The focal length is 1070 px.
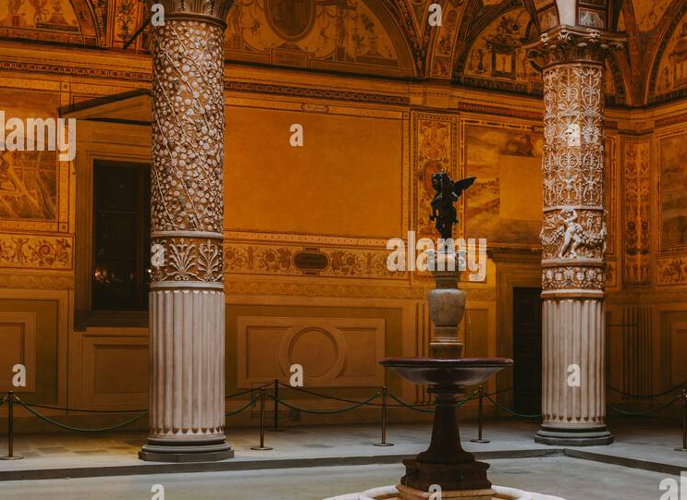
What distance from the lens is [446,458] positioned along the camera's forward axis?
25.6 feet

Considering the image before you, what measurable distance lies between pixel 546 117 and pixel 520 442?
4.56 m

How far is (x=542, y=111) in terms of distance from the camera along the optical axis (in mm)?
19801

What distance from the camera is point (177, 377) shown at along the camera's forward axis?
12.5 meters

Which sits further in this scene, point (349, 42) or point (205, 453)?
point (349, 42)

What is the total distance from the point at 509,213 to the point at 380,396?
4.35 m

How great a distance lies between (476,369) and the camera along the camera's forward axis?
7663 millimetres

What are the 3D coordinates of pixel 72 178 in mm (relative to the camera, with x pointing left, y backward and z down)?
(4101, -16723, -1072)

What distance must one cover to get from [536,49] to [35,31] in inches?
298

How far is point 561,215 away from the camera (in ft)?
47.3

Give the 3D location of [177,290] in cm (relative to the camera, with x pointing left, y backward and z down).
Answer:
(190, -1250, 47)

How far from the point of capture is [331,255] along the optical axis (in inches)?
707

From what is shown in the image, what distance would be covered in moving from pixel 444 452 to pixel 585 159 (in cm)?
756

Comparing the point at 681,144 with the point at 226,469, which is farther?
the point at 681,144

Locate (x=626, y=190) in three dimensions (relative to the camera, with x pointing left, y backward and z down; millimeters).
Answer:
(-5283, -19641, -1114)

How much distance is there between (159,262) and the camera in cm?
1256

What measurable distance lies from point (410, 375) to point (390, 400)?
9982 mm

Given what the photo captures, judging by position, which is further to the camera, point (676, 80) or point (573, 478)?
point (676, 80)

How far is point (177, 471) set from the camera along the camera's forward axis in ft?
39.8

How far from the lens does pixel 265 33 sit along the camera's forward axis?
1796 centimetres

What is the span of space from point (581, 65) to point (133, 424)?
8667 millimetres
